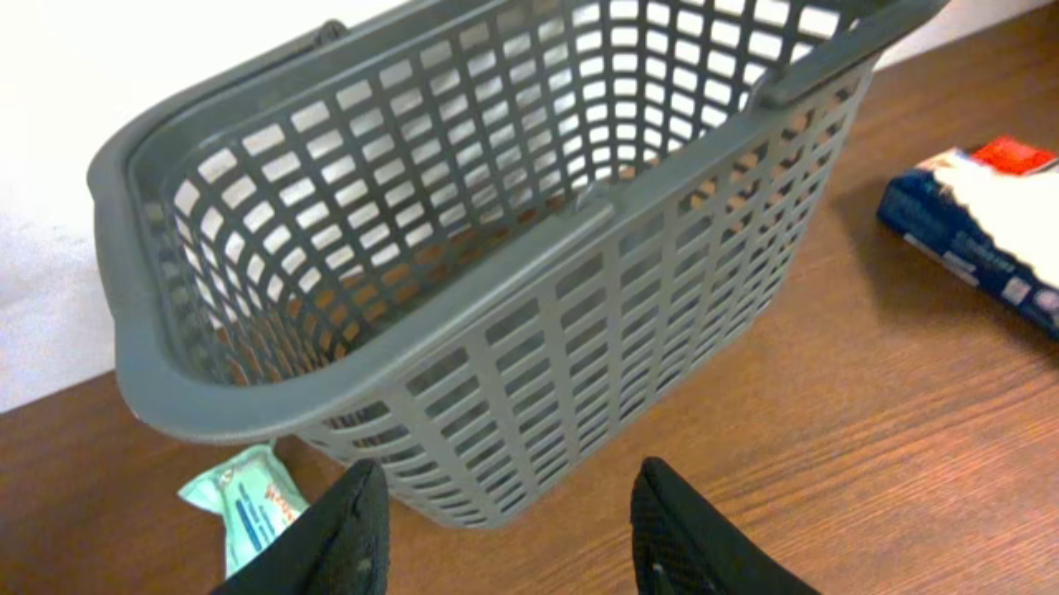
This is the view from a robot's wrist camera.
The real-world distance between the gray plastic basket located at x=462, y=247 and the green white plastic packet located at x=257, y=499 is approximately 26.7 cm.
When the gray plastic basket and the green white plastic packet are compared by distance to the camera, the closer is the green white plastic packet.
